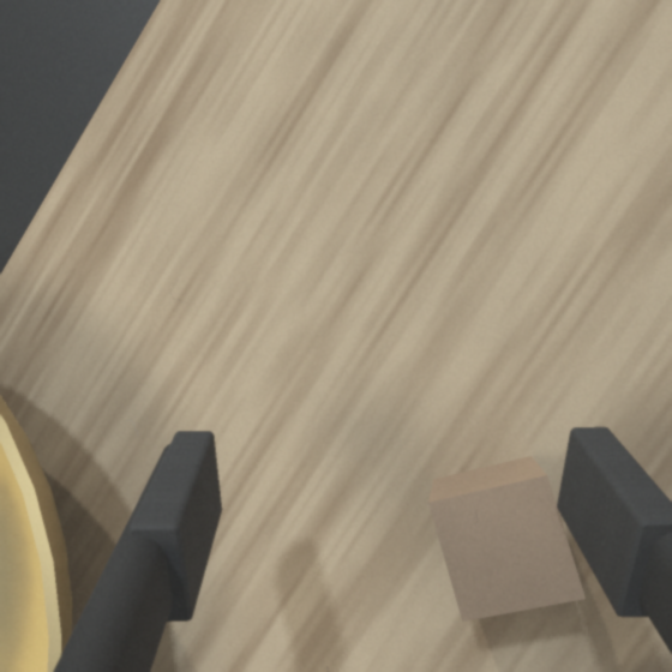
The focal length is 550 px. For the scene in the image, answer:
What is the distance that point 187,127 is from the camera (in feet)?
0.515

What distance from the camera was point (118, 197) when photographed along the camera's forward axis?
0.161 meters

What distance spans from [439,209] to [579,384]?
0.055 m

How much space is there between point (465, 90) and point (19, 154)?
0.135m

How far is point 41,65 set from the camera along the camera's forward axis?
17.1 cm

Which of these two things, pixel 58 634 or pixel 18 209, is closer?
pixel 58 634

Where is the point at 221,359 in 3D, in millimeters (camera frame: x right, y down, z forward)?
(-31, 6, 151)

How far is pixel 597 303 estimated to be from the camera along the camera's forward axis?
0.430 ft

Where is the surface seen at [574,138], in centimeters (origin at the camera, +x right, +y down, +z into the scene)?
(5.8, -4.8, 13.4)

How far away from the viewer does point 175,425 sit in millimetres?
153

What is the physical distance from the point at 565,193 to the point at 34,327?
152mm

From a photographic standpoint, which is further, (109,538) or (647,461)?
(109,538)

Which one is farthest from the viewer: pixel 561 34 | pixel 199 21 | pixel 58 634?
pixel 199 21

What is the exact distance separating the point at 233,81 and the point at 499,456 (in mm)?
124

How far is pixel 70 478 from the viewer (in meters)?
0.159

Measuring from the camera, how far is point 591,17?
13.5 centimetres

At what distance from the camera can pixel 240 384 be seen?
0.149 metres

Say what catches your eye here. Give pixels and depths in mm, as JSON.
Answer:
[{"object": "block", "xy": [503, 540], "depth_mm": 110}]
